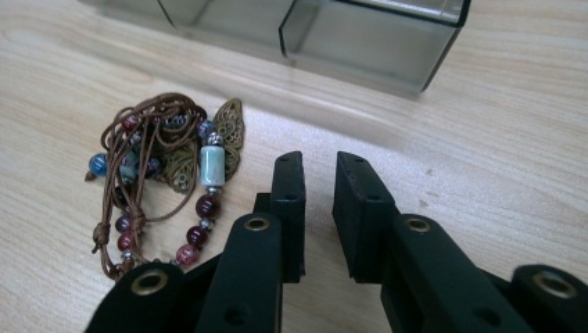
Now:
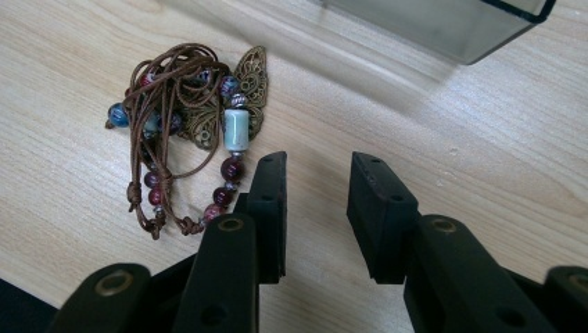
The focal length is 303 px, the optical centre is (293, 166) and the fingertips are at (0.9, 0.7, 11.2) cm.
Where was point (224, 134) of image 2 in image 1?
[200, 170]
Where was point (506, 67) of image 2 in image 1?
[459, 97]
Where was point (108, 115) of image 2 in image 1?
[89, 166]
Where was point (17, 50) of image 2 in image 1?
[17, 122]
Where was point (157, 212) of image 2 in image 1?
[125, 258]
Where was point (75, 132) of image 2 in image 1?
[54, 187]
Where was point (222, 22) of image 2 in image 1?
[204, 86]
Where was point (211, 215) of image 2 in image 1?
[183, 256]
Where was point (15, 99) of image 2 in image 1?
[3, 162]
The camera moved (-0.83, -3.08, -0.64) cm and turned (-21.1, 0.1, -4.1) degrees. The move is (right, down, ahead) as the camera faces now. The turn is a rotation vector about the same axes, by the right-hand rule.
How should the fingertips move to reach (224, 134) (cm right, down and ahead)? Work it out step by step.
In image 1: (200, 170)
Lens distortion: small
Without the rotation = (200, 170) rotated by (21.1, -0.1, 4.1) degrees = (197, 46)
Parallax in y = 46 - 134 = -88 px
Pixels from centre = 46 - 166 = -120 px
Depth = (focal length * move down - pixels from centre * move ahead) / parallax = (303 * (-3.08) - (-120) * (-0.64)) / (-88) = (-933.24 - 76.8) / (-88) = -1010.04 / (-88) = 11.5 cm
Right of the camera = (x - centre x) * depth / focal length = (224 - 293) * 11.5 / 303 = -2.6 cm
Down from the camera = (y - centre y) * depth / focal length = (134 - 166) * 11.5 / 303 = -1.2 cm
Offset = (right, down, depth) - fingertips = (-2.6, -1.2, 11.5) - (0.9, 0.7, 11.2) = (-3.5, -1.9, 0.3) cm
Between the fingers? maybe
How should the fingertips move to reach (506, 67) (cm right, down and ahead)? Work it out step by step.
In image 1: (459, 97)
Lens distortion: small
Without the rotation = (459, 97) rotated by (21.1, -0.1, 4.1) degrees = (495, -22)
Parallax in y = -22 - 67 = -89 px
Pixels from centre = -22 - 166 = -188 px
Depth = (focal length * move down - pixels from centre * move ahead) / parallax = (303 * (-3.08) - (-188) * (-0.64)) / (-89) = (-933.24 - 120.32) / (-89) = -1053.56 / (-89) = 11.8 cm
Right of the camera = (x - centre x) * depth / focal length = (506 - 293) * 11.8 / 303 = 8.3 cm
Down from the camera = (y - centre y) * depth / focal length = (67 - 166) * 11.8 / 303 = -3.9 cm
Offset = (right, down, depth) - fingertips = (8.3, -3.9, 11.8) - (0.9, 0.7, 11.2) = (7.4, -4.6, 0.6) cm
Between the fingers? no
